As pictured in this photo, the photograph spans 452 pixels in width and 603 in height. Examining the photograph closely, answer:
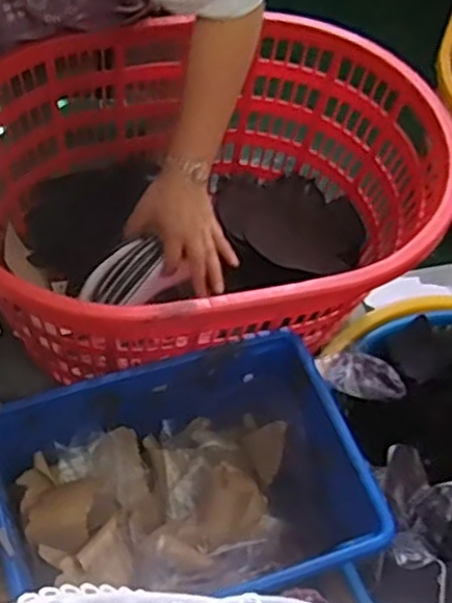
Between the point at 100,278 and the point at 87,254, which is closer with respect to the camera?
the point at 100,278

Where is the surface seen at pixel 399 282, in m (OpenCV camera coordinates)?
(0.273, -0.028, 1.207)

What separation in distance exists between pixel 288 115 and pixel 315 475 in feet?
1.812

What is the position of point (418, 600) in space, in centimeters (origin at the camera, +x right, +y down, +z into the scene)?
(23.9, 37.6, 91.9)

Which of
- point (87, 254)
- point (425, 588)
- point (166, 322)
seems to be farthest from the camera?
point (87, 254)

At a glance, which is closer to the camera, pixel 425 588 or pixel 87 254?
pixel 425 588

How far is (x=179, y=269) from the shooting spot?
0.880m

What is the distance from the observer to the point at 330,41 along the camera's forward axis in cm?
102.9

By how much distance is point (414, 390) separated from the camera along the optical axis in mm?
1041

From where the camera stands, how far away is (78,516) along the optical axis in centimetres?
82.1

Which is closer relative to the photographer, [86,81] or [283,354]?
[283,354]

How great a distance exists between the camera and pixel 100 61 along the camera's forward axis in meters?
1.009

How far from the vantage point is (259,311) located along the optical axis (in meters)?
0.788

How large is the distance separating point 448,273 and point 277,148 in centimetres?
34.8

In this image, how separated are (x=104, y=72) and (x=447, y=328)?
2.042 ft

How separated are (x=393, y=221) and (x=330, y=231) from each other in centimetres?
12.4

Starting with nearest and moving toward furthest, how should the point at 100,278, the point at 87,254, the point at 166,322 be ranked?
the point at 166,322
the point at 100,278
the point at 87,254

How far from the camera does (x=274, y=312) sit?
0.806 metres

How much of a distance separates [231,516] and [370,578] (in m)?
0.206

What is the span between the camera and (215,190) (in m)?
1.151

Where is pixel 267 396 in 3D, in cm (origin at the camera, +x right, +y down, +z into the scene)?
(4.9, 11.8, 89.4)

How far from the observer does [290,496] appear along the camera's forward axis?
2.952 feet

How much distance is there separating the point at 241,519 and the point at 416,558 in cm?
25.2
